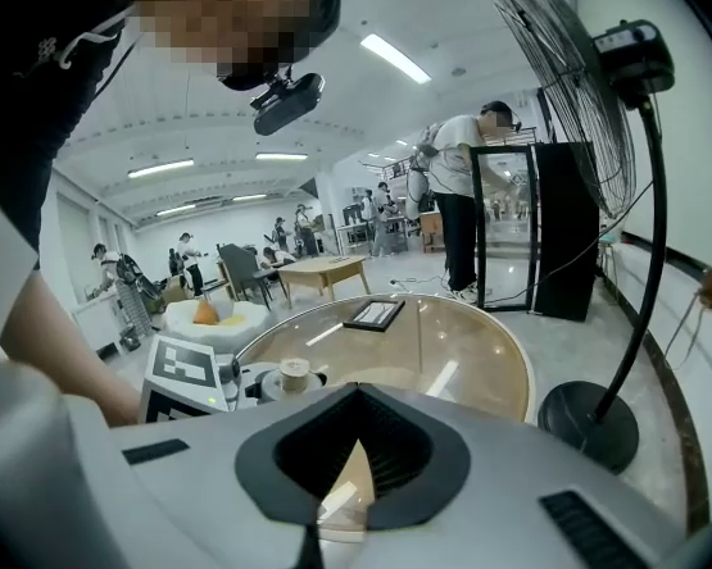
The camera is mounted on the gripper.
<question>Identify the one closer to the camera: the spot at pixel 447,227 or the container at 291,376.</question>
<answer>the container at 291,376</answer>
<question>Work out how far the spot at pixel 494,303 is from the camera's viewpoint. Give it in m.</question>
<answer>1.16 m</answer>
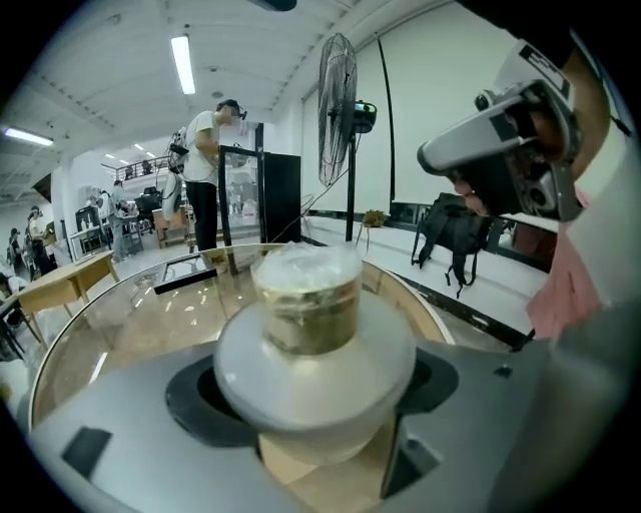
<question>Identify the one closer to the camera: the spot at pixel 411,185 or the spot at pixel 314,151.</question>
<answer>the spot at pixel 411,185</answer>
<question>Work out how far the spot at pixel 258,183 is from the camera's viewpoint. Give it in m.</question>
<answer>1.21 m</answer>
